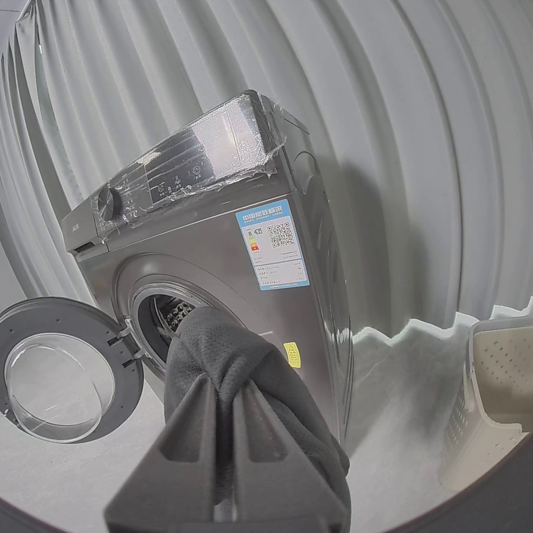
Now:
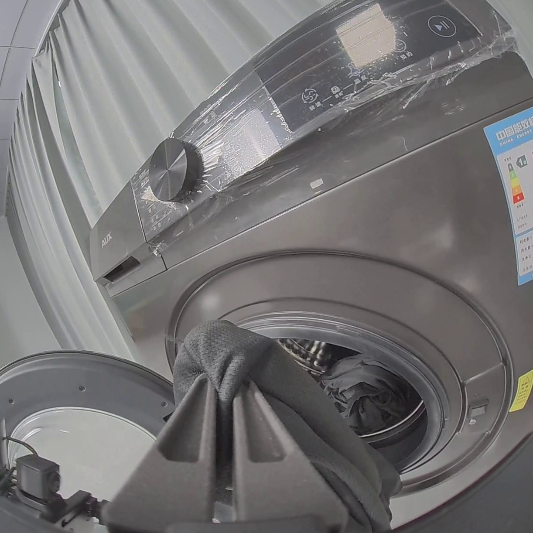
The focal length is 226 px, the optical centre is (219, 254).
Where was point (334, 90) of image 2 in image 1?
[171, 187]
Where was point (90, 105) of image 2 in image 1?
[68, 80]
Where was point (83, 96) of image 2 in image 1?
[63, 70]
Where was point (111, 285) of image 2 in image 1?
[79, 255]
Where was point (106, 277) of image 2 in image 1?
[75, 250]
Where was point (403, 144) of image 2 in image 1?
[198, 216]
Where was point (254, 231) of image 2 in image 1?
[145, 241]
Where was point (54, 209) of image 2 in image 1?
[30, 174]
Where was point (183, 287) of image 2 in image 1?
[118, 262]
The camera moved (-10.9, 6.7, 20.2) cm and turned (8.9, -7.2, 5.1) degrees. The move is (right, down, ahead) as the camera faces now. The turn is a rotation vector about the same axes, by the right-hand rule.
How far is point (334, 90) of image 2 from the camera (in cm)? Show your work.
In image 1: (171, 187)
Lens distortion: too large to triangulate
Depth ≈ 11.7 cm
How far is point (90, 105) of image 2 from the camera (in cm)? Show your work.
In image 1: (68, 80)
Lens distortion: too large to triangulate
Depth ≈ 106.3 cm
